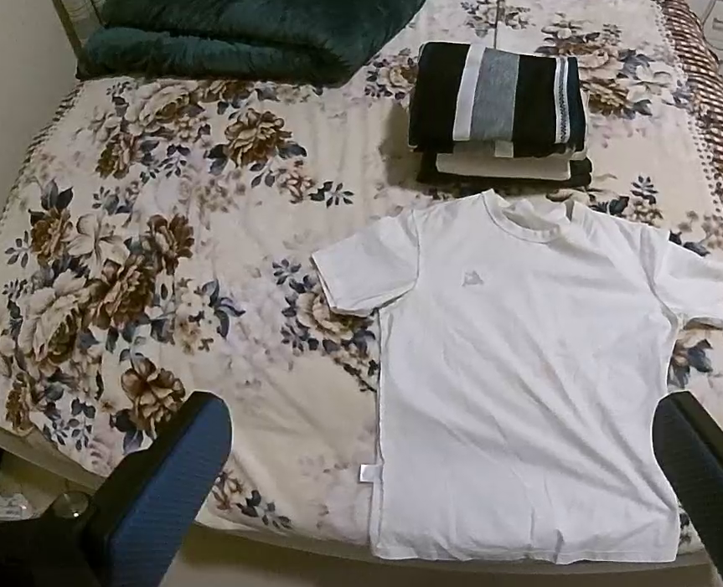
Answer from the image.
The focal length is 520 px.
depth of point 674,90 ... 961mm
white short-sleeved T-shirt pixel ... 519,363
